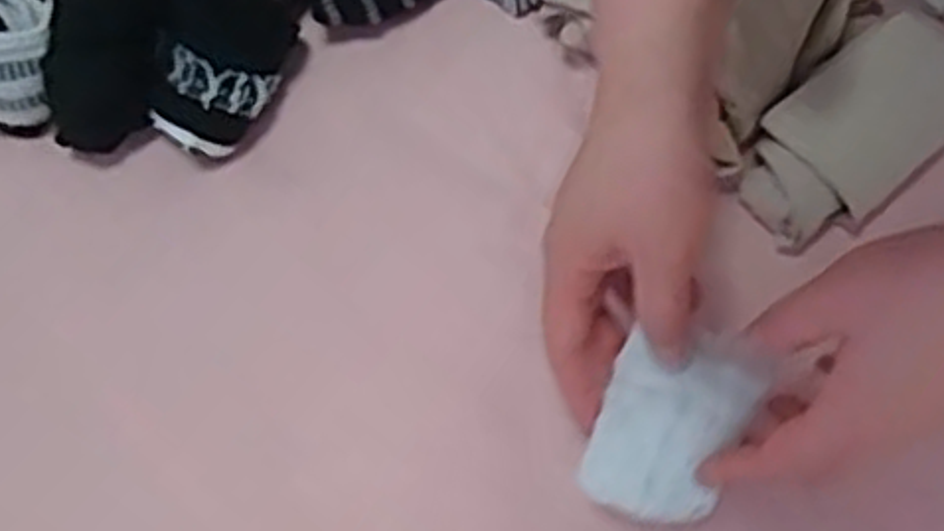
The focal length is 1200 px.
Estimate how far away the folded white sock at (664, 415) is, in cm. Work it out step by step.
Endpoints: (718, 337), (638, 522)
Real size ≈ 8.1 cm
Size in the image = sqrt((718 - 638)^2 + (522 - 337)^2) = 202 px
Depth = focal length * real size / size in the image = 1200 * 8.1 / 202 = 48.1 cm
